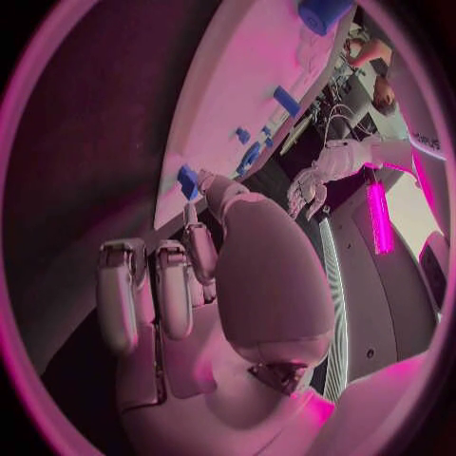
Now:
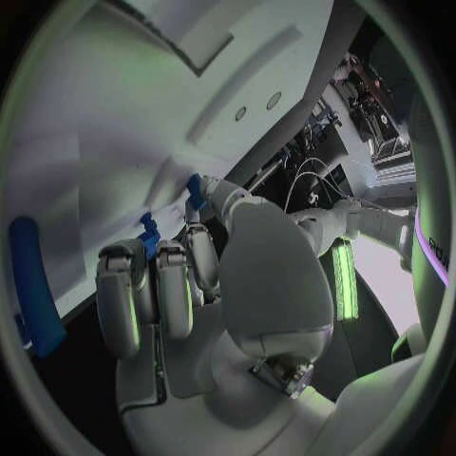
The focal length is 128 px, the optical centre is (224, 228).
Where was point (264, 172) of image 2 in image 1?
[296, 129]
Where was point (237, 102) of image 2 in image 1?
[305, 77]
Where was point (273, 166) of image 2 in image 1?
[304, 122]
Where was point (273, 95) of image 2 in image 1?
[315, 71]
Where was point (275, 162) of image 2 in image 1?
[305, 118]
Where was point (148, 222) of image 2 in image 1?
[267, 129]
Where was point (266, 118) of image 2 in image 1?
[311, 81]
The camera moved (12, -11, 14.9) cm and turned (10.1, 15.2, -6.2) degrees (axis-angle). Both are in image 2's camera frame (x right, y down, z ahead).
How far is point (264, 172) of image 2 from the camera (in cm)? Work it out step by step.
Same point in image 1: (296, 129)
Lens distortion: too large to triangulate
Depth ≈ 144.6 cm
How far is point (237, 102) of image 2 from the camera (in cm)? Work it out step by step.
Same point in image 1: (305, 77)
Lens distortion: too large to triangulate
Depth ≈ 7.8 cm
